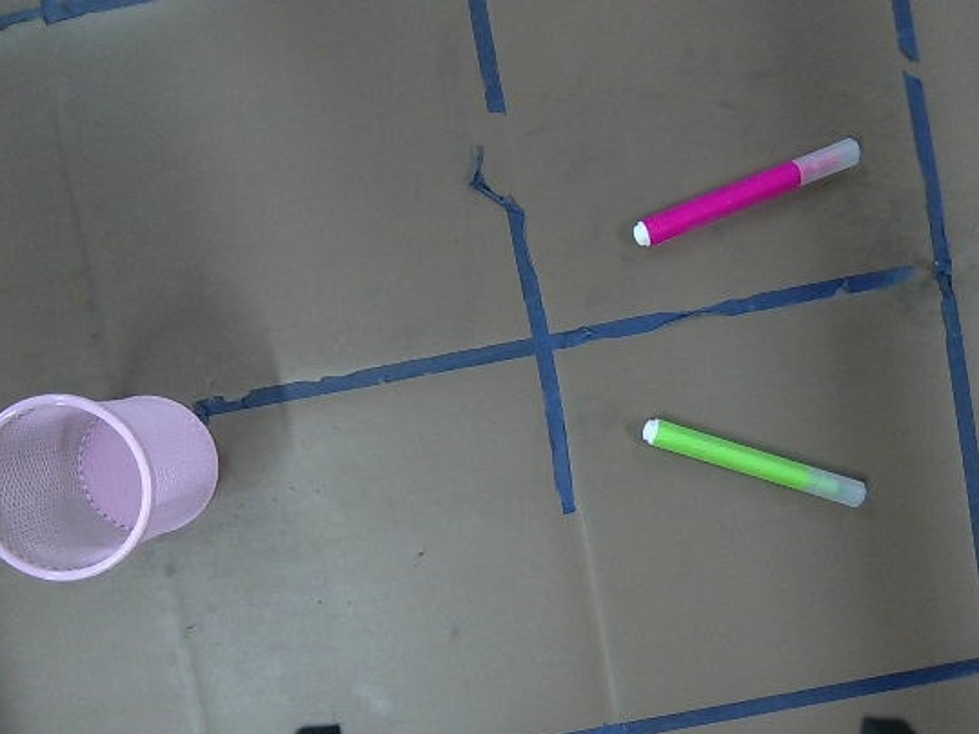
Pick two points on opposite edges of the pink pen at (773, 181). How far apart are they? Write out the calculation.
True size ~ 13.6 cm
Opposite edges: (635, 237), (859, 147)
Apparent size = sqrt((859 - 635)**2 + (237 - 147)**2) = 241 px
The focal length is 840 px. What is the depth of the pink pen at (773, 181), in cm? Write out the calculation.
Distance = focal length * true size / apparent size = 840 * 13.6 / 241 = 47.4 cm
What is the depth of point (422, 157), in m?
0.486
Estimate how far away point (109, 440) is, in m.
0.492
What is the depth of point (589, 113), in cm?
48.4
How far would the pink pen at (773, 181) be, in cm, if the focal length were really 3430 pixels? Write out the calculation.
Distance = focal length * true size / apparent size = 3430 * 13.6 / 241 = 193.6 cm
